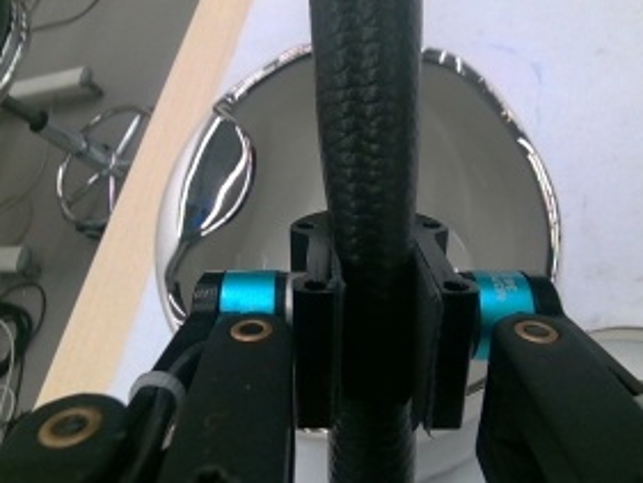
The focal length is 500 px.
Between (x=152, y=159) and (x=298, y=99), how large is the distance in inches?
8.32

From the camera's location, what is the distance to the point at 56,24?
1.796 m

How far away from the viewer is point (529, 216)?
161 mm

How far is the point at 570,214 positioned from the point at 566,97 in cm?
6.2

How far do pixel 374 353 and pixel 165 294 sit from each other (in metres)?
0.074

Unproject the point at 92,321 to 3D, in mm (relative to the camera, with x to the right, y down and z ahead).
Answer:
(-149, 52, 319)

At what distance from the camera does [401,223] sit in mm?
94

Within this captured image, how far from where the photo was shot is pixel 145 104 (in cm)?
140.2

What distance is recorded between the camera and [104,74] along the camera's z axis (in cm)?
154.5

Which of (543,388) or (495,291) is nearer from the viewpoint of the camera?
(543,388)

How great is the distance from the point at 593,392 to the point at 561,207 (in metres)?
0.178

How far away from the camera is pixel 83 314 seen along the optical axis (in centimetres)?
32.7

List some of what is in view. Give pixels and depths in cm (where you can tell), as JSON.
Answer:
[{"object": "black textured tube", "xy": [364, 147], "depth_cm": 9.1}, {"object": "mirror-bright round shade", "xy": [509, 181]}]

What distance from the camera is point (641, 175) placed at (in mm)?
212

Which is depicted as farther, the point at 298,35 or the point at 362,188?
the point at 298,35

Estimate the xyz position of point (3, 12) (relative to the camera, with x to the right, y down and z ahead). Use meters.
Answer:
(-0.521, -0.375, 0.805)

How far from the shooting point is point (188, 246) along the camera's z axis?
144 mm

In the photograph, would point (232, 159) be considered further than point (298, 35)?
No
